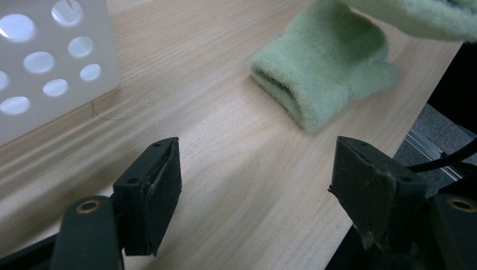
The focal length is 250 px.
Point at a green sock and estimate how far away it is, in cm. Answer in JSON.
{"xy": [320, 73], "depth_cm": 14.9}
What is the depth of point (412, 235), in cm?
6.6
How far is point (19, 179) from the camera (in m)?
0.101
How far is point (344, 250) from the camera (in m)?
0.125
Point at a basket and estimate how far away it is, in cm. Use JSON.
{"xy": [50, 62], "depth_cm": 8.9}
